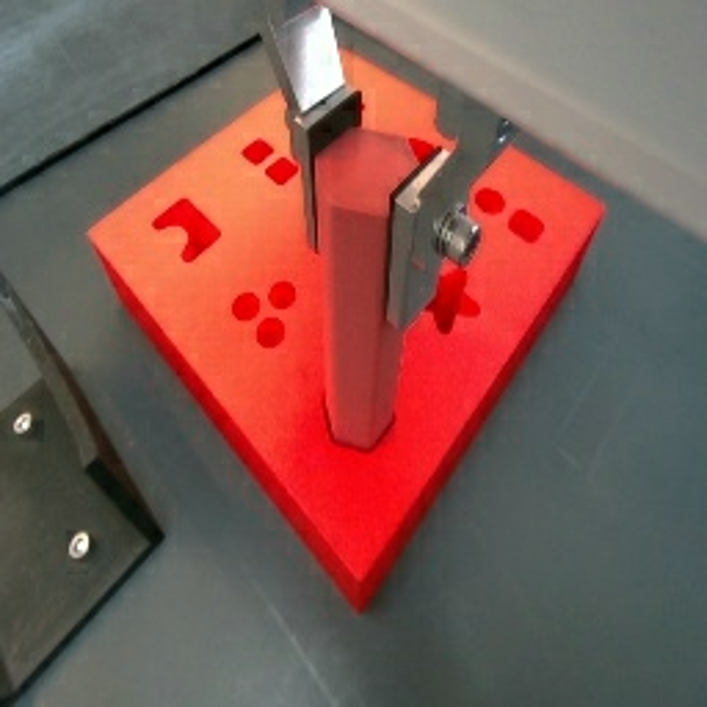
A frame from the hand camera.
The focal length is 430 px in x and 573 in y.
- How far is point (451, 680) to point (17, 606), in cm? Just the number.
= 20.5
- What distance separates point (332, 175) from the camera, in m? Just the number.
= 0.121
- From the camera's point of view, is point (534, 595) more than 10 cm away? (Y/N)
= Y
